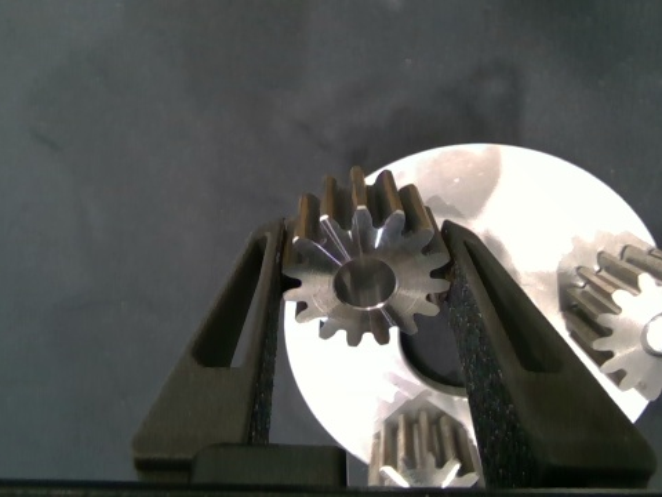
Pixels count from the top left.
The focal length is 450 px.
**Question:** What's the distance between the spot at x=248, y=108 and the spot at x=84, y=301? Use mm. No need to be exact.
**Answer:** Approximately 109 millimeters

**Question:** Check if the spot at x=84, y=301 is closer to camera than the spot at x=248, y=108.
**Answer:** No

**Question:** Is the spot at x=305, y=246 more remote from the camera than the spot at x=579, y=278?
**Answer:** No

**Question:** What's the depth to the spot at x=337, y=24? Use mm. No need to be exact.
**Answer:** Approximately 156 millimeters

